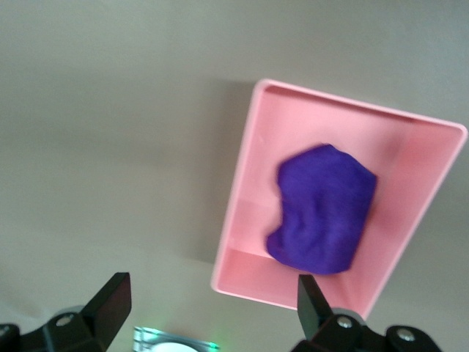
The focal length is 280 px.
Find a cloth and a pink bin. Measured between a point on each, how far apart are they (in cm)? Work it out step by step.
Cloth: pixel (326, 209), depth ≈ 45.8 cm
Pink bin: pixel (249, 184), depth ≈ 47.5 cm
Difference in the image plane ≈ 13.0 cm
Depth difference = 47.5 - 45.8 = 1.7 cm
Straight-line distance = √(difference in the image plane² + depth difference²) = √(13.0² + 1.7²) = 13.1 cm
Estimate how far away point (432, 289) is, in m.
0.523
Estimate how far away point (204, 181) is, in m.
0.482
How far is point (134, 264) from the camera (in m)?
0.568
